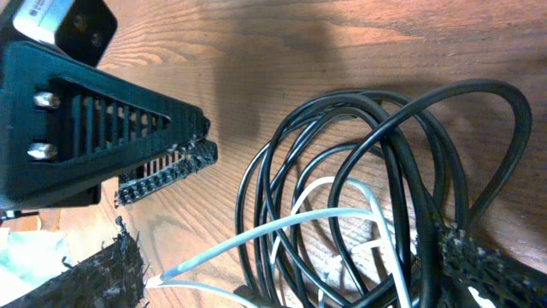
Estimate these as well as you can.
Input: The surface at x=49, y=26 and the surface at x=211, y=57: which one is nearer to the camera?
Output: The surface at x=49, y=26.
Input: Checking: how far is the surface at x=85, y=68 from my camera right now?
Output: 12.2 cm.
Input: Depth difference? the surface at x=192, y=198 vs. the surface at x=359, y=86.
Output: 12.1 cm.
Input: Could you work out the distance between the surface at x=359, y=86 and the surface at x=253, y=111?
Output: 9.7 cm.
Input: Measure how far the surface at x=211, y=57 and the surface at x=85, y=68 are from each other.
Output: 19.0 cm.
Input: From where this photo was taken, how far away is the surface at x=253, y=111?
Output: 23.8 cm.
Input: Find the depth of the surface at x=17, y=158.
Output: 10.7 cm.
